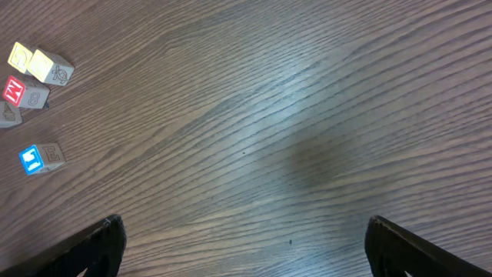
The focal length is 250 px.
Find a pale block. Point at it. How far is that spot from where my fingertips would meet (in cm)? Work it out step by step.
Where the fingertips would meet: at (243, 229), depth ≈ 9.5 cm
Pale block: at (50, 68), depth ≈ 29.8 cm
Forward = object depth - fingertip depth = 29.8 - 9.5 = 20.3 cm
Right of the fingertips ≈ -23.4 cm
Down from the fingertips ≈ -11.8 cm
Straight-line distance = sqrt(forward^2 + right^2 + down^2) = sqrt(20.3^2 + (-23.4)^2 + (-11.8)^2) = 33.1 cm
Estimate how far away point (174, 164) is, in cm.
30.2
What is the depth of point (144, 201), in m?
0.313
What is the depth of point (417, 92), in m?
0.241
